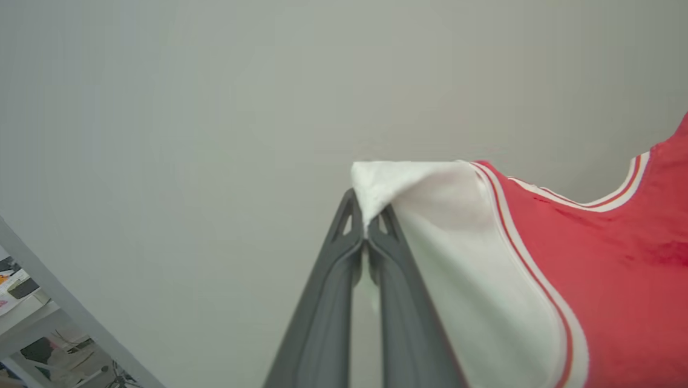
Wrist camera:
measured depth of the spot at pixel (160, 209)	39.2 centimeters
the spot at pixel (170, 104) z distance from camera	35.3 centimeters
viewer distance to the spot at pixel (230, 208)	40.3 centimeters
point-to-point distance the spot at pixel (448, 105)–the spot at pixel (230, 208)	32.4 centimeters
the spot at pixel (370, 8) depth (from camera)	34.2 centimeters
real distance the spot at pixel (576, 21) to the spot at pixel (370, 8)	28.7 centimeters
depth to the spot at pixel (448, 105)	38.4 centimeters
